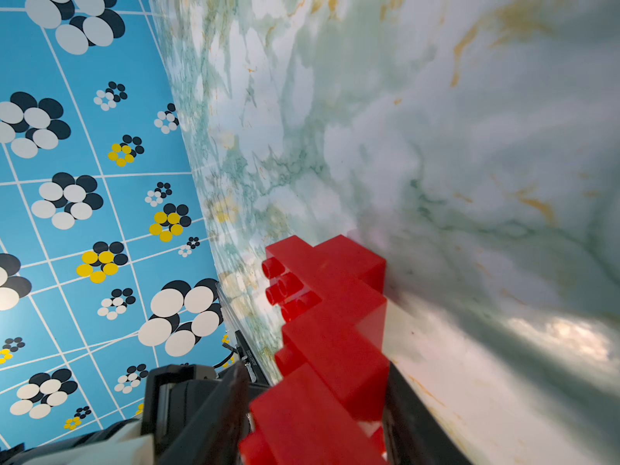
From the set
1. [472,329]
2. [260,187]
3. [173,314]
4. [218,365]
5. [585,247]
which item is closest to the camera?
[585,247]

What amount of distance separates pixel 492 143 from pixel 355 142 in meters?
0.05

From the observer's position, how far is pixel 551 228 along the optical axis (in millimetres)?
66

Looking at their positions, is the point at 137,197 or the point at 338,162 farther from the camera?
the point at 137,197

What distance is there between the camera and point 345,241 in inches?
5.19

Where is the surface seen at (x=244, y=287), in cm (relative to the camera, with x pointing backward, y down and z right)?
(-39.0, 7.7, -9.8)

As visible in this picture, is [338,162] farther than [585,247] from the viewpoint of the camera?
Yes

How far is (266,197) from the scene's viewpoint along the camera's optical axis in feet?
0.71

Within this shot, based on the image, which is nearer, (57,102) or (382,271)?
(382,271)

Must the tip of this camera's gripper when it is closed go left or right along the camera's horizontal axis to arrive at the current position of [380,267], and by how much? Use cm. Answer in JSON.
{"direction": "right", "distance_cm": 3.2}

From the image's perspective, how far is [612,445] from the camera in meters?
0.07

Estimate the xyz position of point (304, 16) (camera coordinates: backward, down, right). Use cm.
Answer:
(-12.1, -9.5, -0.3)

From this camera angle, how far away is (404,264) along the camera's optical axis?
109 mm

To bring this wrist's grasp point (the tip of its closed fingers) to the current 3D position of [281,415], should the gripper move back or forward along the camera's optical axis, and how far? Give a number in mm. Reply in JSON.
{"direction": "back", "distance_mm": 28}

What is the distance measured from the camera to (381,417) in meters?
0.09

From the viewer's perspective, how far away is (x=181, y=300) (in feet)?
2.25

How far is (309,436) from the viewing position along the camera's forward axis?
64 mm

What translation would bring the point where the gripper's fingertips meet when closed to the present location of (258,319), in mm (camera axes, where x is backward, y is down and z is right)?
(-265, 63, -70)

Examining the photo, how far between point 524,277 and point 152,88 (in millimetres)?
708

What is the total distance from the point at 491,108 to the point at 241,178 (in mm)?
225

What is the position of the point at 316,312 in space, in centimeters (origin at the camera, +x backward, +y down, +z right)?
(-9.2, 2.6, 0.3)

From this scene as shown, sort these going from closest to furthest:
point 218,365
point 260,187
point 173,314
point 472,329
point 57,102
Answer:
point 472,329 < point 260,187 < point 57,102 < point 173,314 < point 218,365

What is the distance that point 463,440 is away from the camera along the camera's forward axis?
108 mm

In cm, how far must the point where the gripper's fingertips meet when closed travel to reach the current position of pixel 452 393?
6.0

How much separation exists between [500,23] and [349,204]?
0.08m

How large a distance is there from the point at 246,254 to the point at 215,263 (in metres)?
0.33

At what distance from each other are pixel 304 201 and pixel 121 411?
86.2 centimetres
